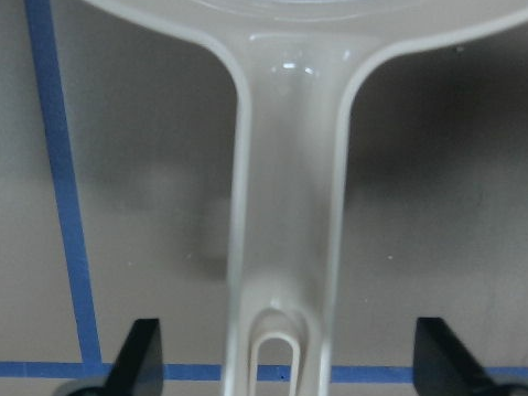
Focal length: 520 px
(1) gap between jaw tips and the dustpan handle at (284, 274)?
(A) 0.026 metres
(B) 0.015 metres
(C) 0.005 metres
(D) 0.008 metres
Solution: (A)
